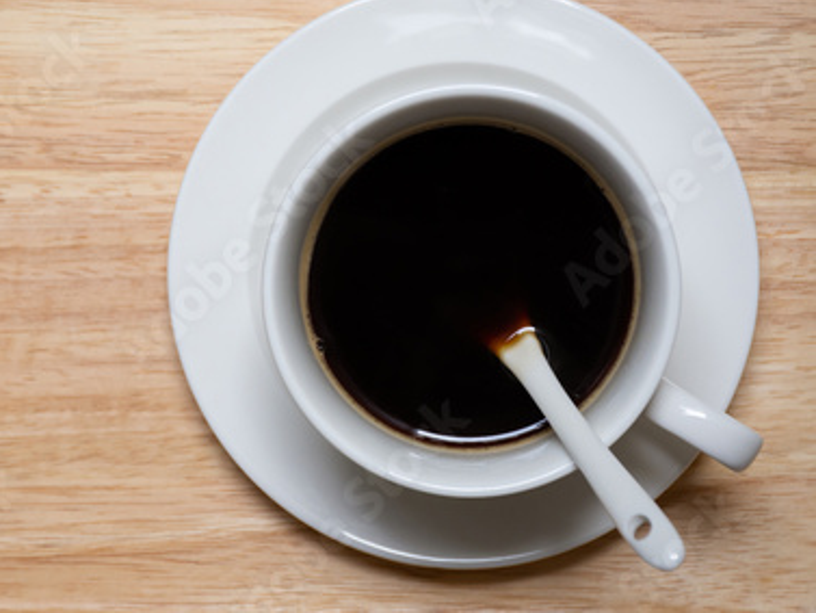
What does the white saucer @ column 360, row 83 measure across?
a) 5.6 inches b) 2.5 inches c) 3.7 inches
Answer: a) 5.6 inches
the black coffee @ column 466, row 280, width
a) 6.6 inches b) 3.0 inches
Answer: b) 3.0 inches
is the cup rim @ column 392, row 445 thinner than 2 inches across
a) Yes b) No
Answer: b) No
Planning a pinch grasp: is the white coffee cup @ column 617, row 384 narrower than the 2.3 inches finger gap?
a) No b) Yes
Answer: a) No
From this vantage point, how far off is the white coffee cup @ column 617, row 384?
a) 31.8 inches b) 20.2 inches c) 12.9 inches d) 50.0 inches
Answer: c) 12.9 inches
